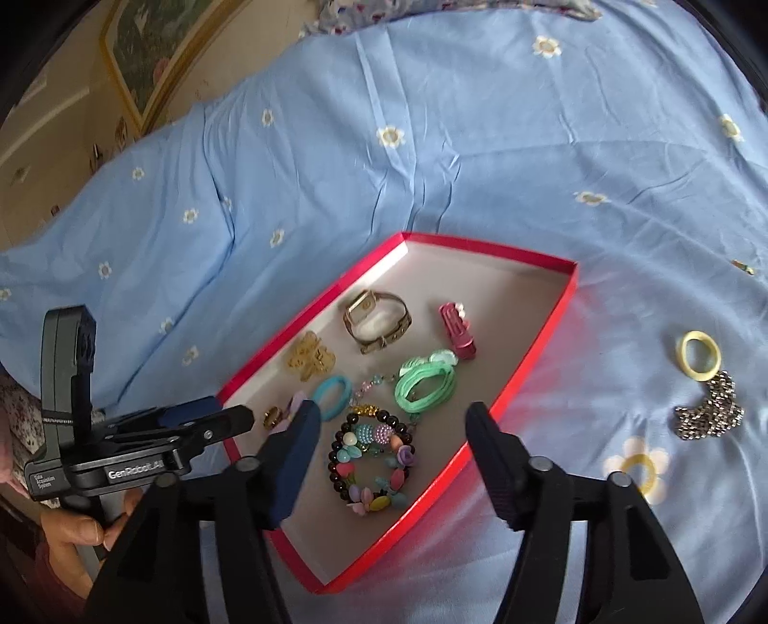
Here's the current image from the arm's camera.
> Which direction, left or right, would the pink hair clip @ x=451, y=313 need to go to end up on the other side of the gold charm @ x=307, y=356 as seen by the camera?
Left.
> If the gold charm is handed over to where the pink hair clip sits, which way does it travel in the image, left or right?
Right.
